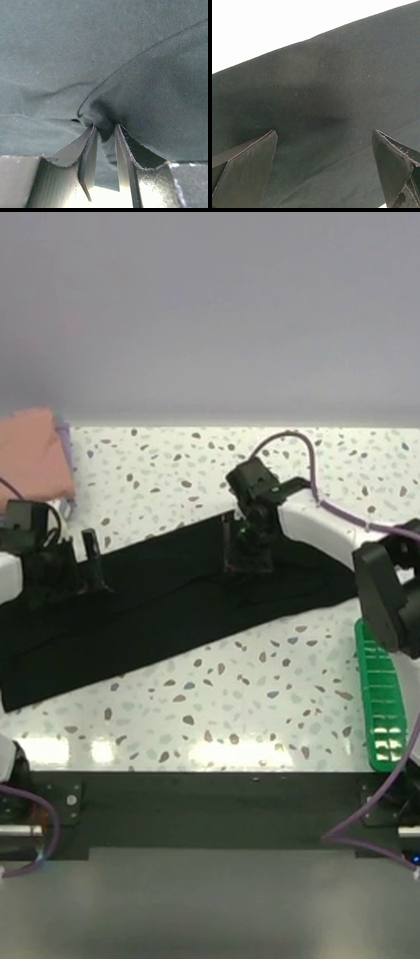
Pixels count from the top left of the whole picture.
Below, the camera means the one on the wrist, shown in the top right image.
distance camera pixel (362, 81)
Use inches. 6.4 in.
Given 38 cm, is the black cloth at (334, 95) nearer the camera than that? Yes.
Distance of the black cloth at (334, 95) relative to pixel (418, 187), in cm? 10.6 cm.
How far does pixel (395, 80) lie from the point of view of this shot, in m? 0.172 m.
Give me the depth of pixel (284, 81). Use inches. 5.6 in.
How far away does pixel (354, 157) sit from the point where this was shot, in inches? 7.6 in.
